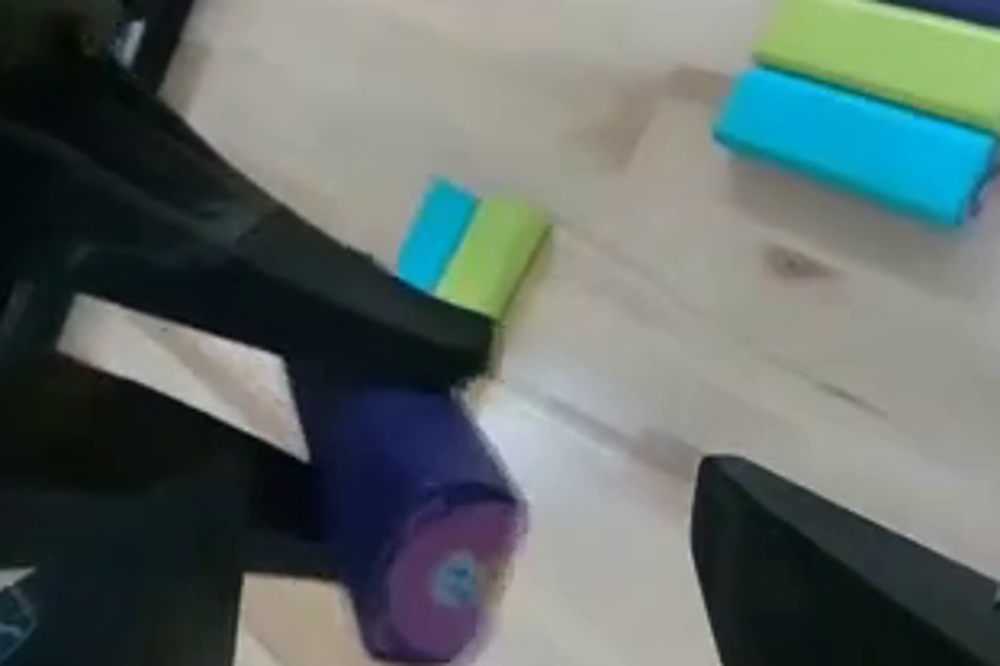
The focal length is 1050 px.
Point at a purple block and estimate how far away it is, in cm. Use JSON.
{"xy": [422, 513], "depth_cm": 10.9}
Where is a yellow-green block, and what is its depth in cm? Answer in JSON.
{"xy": [946, 65], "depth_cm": 26.9}
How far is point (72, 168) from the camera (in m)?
0.115
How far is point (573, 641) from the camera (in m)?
0.325
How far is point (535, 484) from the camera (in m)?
0.347
